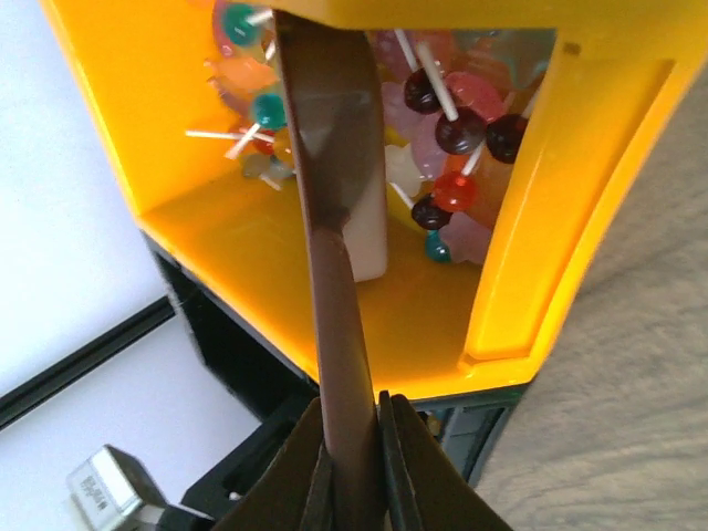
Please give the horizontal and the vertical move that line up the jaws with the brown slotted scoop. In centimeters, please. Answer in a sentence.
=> To point right at the brown slotted scoop, I need to shift 0.8 cm to the left and 7.0 cm up.
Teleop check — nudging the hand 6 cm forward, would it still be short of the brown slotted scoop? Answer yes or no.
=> no
